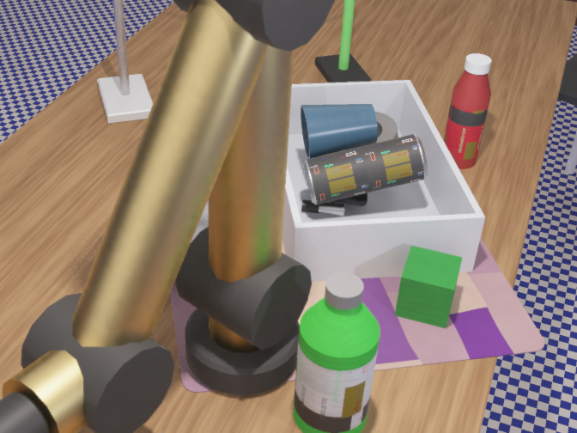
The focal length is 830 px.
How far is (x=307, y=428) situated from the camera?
0.73 metres

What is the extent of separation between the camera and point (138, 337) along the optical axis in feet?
2.07

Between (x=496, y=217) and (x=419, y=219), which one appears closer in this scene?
(x=419, y=219)

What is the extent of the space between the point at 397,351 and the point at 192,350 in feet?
0.67

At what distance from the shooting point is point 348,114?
3.139ft

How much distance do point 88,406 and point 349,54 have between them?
77.5cm

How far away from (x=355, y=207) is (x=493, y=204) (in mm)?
172

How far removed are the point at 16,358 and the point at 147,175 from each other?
11.94 inches

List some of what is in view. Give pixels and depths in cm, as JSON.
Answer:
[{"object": "battery", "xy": [323, 208], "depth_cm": 97.4}, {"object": "bottle", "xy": [469, 111], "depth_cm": 102.8}, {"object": "cup", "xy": [337, 127], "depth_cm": 95.1}, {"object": "block", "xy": [428, 286], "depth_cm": 82.0}]

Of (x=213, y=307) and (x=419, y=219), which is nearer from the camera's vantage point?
(x=213, y=307)

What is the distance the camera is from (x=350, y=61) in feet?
4.19

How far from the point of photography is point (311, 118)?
37.32 inches

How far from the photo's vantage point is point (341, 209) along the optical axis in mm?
972

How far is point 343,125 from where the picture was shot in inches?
37.51

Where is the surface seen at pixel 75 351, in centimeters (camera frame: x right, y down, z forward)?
(-16.3, 10.3, 62.6)

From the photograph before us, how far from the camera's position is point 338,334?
65.9cm

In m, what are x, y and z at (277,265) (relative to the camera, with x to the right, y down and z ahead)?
(-0.009, 0.042, 0.707)

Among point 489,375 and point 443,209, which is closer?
point 489,375
